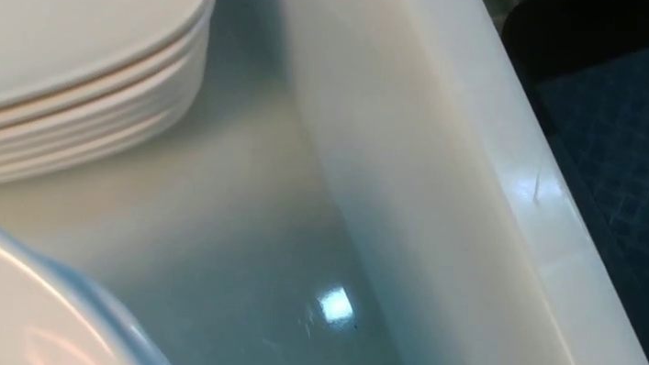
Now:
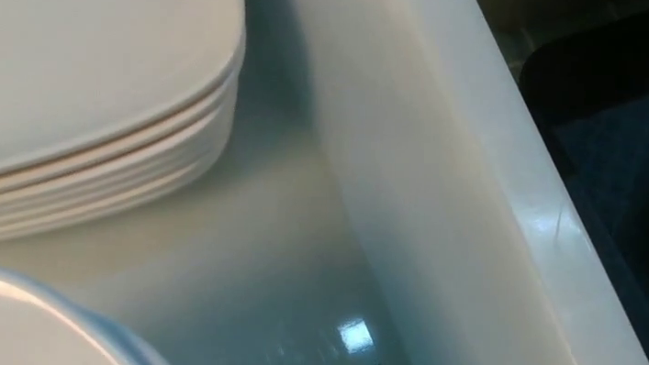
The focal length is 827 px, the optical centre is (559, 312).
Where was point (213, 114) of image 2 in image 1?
[183, 60]
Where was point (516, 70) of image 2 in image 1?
[499, 24]
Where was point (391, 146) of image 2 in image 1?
[369, 98]
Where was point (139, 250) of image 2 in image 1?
[107, 202]
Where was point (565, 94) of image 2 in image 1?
[550, 53]
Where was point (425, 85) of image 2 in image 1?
[405, 33]
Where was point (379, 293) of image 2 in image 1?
[356, 257]
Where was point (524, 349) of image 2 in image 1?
[503, 310]
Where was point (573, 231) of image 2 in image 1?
[555, 189]
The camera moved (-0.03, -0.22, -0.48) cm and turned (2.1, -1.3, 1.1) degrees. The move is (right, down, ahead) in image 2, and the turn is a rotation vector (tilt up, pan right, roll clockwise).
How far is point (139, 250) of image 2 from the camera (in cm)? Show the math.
Same point in image 1: (107, 202)
Lens distortion: small
Without the rotation = (107, 202) rotated by (-2.1, 1.3, -1.1) degrees = (131, 242)
Parallax in x = 131 − 139 = -8 px, too small to triangulate
Depth ≈ 31.9 cm
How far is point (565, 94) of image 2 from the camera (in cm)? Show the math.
Same point in image 1: (550, 53)
Lens distortion: small
Without the rotation = (550, 53) rotated by (-2.1, 1.3, -1.1) degrees = (564, 86)
Parallax in y = 86 − 94 = -8 px, too small to triangulate
Depth ≈ 38.4 cm
